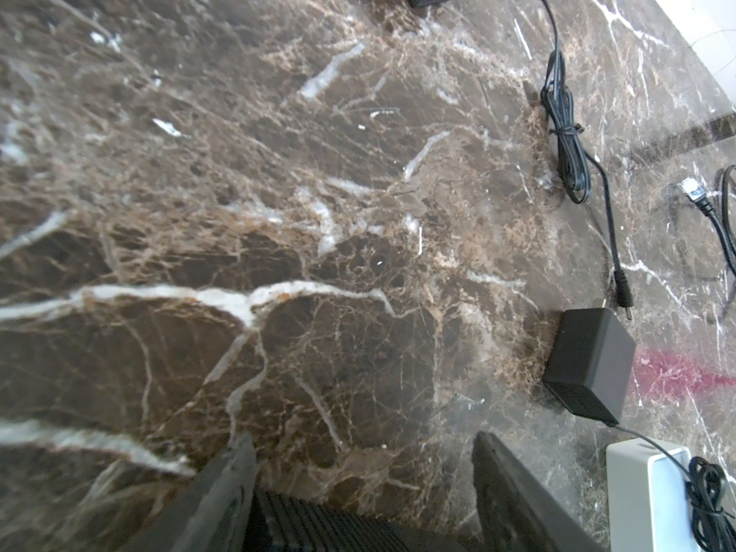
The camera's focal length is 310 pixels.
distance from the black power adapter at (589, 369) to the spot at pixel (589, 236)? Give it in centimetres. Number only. 10.6
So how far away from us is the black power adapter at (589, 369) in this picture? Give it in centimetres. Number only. 16.3
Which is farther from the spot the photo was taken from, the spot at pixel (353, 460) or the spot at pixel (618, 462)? spot at pixel (618, 462)
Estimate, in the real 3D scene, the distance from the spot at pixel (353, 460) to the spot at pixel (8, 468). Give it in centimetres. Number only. 9.4
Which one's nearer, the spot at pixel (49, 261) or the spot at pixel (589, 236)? spot at pixel (49, 261)
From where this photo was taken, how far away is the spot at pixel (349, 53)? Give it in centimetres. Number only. 13.5
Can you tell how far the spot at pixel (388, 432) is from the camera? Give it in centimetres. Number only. 12.5
